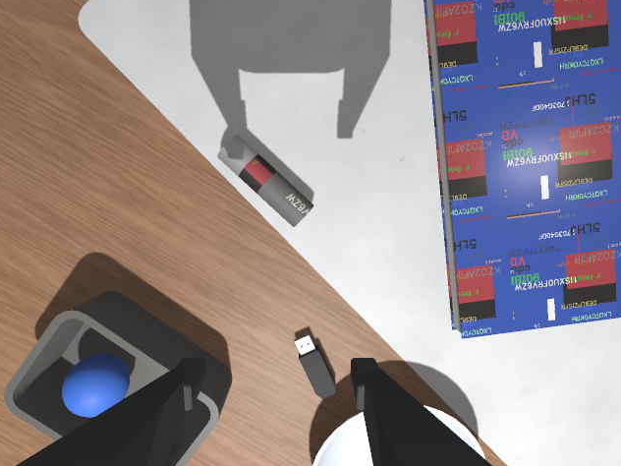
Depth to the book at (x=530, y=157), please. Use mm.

Approx. 235 mm

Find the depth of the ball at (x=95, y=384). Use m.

Approx. 0.224 m

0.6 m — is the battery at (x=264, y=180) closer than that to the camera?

Yes

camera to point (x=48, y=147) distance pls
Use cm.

Approx. 24.4 cm

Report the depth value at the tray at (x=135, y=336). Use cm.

Approx. 22.6 cm

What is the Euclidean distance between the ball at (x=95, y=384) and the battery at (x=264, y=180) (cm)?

Approx. 17.0 cm

